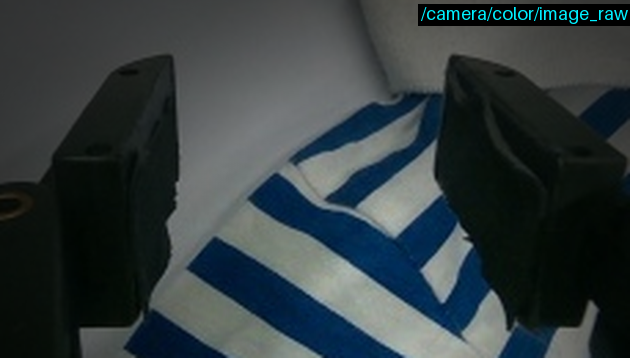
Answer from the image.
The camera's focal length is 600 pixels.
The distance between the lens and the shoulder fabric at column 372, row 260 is 14 cm.
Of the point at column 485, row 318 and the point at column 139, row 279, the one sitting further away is the point at column 485, row 318.
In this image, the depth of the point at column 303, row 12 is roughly 16 cm.
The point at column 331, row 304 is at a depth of 13 cm.
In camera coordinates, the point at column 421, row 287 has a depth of 14 cm.
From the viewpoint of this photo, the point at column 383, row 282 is 14 cm away.
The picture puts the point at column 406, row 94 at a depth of 16 cm.
